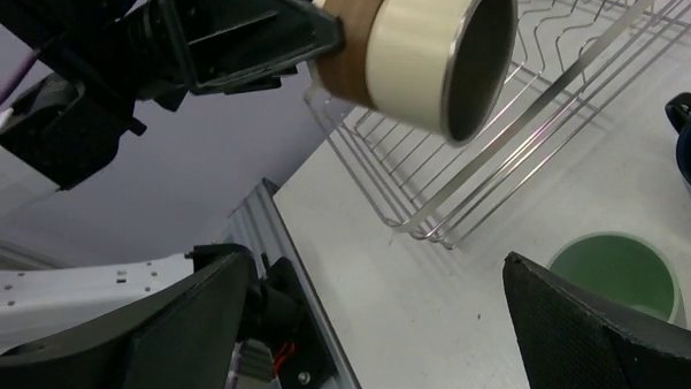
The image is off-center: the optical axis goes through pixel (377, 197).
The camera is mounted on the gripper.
I'm trying to figure out where the handle is compared to the tips of the gripper fingers. Can you give me x, y, z in centimetres? The axes follow the camera: x right, y up, z backward.
[22.1, 8.2, -17.4]
In centimetres, what are the coordinates of the matte mint green cup in a camera-aligned frame (x right, y up, z backward) whose origin is the gripper's fingertip point?
[16.3, -2.8, -15.6]
